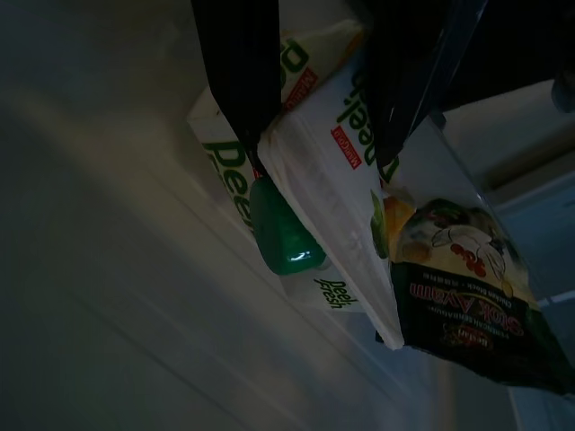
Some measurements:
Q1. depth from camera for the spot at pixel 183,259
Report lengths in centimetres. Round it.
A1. ~20 centimetres

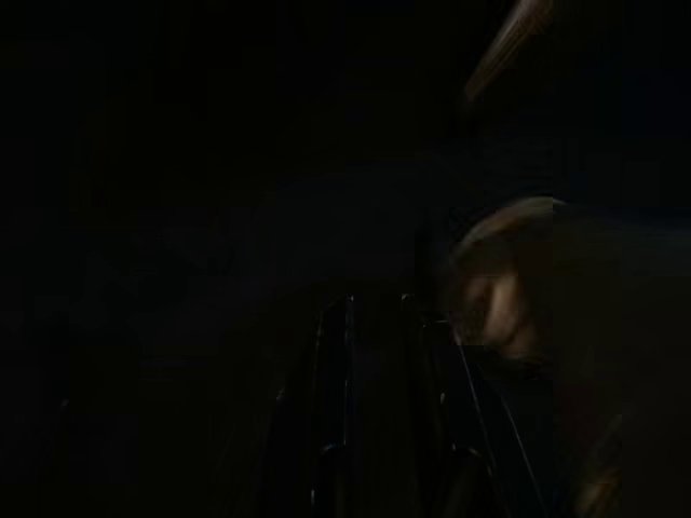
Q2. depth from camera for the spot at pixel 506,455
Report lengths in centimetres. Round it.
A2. ~7 centimetres

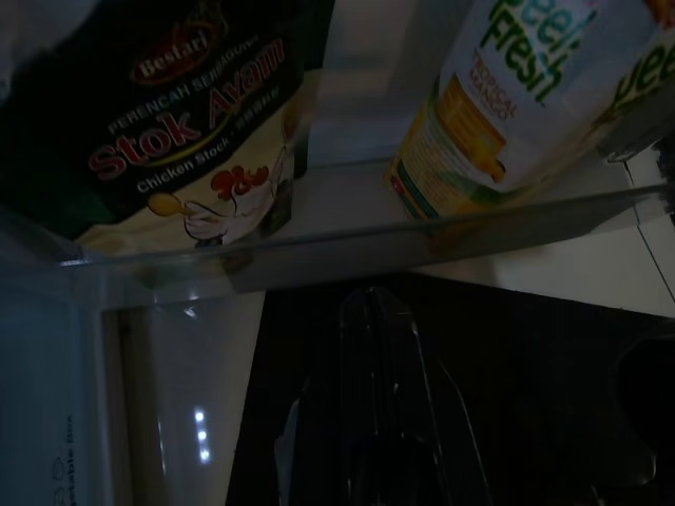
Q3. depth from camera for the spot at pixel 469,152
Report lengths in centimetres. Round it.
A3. ~20 centimetres

